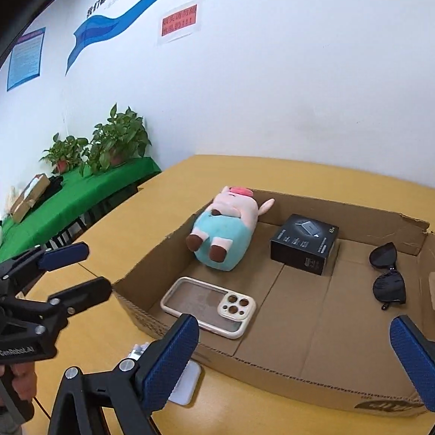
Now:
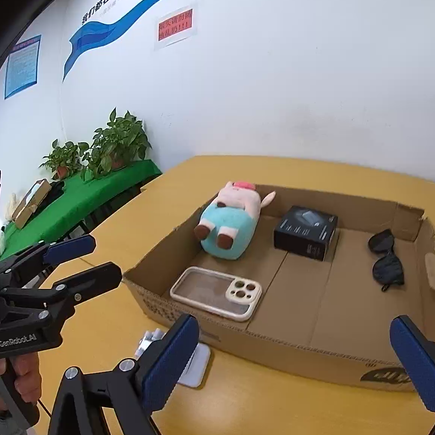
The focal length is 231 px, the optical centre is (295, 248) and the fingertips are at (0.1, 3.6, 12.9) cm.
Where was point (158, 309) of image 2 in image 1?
[147, 324]
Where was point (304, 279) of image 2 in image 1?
[301, 294]
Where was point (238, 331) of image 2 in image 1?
[227, 356]
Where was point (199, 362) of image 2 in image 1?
[188, 381]
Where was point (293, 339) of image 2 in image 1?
[285, 364]
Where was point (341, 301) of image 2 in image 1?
[339, 320]
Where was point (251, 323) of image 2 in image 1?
[243, 341]
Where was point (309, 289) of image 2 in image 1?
[305, 306]
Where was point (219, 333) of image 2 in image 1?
[208, 355]
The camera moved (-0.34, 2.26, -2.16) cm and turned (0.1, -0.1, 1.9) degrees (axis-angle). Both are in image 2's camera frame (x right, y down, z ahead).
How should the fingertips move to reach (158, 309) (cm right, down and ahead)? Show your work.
In image 1: (147, 324)
Lens distortion: too large to triangulate
Depth by eye ≈ 26.6 cm
Right of the camera ≈ -18.6 cm
Down from the camera ≈ 8.2 cm
Offset = (right, down, depth) − fingertips = (-18.6, 8.2, 26.6) − (0.1, 3.6, 12.9) = (-18.7, 4.6, 13.7) cm
Would closing now pinch that exact spot? no
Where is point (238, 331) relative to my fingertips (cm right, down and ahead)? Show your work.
In image 1: (227, 356)
Lens distortion: too large to triangulate
Depth by eye ≈ 22.3 cm
Right of the camera ≈ -5.9 cm
Down from the camera ≈ 8.6 cm
Offset = (right, down, depth) − fingertips = (-5.9, 8.6, 22.3) − (0.1, 3.6, 12.9) = (-6.0, 5.0, 9.4) cm
Would closing now pinch that exact spot? no
